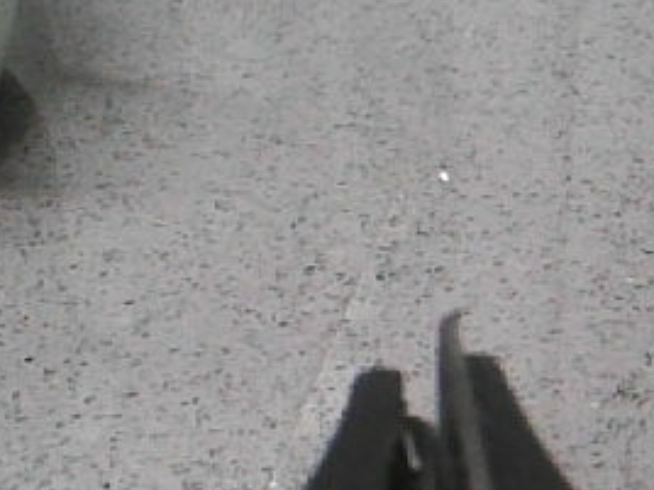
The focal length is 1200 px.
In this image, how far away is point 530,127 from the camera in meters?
0.42

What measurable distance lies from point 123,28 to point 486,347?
23.3cm

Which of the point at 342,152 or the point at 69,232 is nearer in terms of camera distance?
the point at 69,232

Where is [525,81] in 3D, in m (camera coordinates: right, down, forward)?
(0.076, -0.062, 0.450)

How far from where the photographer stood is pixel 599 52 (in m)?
0.46

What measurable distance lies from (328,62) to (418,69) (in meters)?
0.04

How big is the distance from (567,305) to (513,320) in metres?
0.02

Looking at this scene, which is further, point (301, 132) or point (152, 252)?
point (301, 132)

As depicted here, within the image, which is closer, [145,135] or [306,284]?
[306,284]

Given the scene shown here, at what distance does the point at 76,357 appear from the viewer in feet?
1.15

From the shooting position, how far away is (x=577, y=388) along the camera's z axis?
0.33 m

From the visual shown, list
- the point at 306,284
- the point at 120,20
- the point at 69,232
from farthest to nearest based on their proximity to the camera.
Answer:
the point at 120,20
the point at 69,232
the point at 306,284

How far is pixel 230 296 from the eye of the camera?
1.201ft

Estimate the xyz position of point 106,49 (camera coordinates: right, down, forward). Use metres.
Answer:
(-0.088, -0.078, 0.483)

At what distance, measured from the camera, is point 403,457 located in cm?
9.5

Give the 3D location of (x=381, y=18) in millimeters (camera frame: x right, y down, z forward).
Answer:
(23, -94, 494)

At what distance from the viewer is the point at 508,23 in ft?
1.59

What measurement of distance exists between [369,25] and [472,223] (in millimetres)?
136

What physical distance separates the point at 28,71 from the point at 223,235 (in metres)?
0.14

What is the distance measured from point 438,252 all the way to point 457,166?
4.5 centimetres

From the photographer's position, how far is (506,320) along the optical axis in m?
0.35

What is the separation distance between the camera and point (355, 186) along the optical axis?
40.4 cm

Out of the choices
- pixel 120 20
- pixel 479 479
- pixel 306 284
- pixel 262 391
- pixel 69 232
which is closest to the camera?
pixel 479 479
